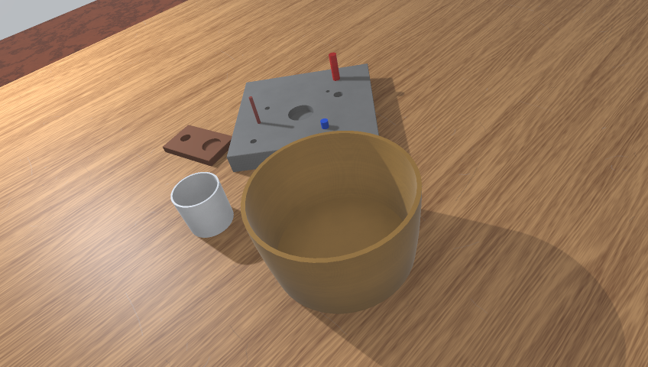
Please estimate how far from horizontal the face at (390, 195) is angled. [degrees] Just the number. 84
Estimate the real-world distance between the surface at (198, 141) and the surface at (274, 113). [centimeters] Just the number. 9.8
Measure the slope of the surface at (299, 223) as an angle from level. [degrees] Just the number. 0
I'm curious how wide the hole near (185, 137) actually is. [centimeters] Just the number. 1.3
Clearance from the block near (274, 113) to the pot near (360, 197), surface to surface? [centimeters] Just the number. 5.5
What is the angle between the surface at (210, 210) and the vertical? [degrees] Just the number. 1
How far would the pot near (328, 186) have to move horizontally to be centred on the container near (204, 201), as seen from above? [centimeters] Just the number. 13.8
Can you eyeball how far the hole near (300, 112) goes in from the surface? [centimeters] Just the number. 0.9
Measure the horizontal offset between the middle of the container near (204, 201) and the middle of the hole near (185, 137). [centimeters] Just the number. 14.5
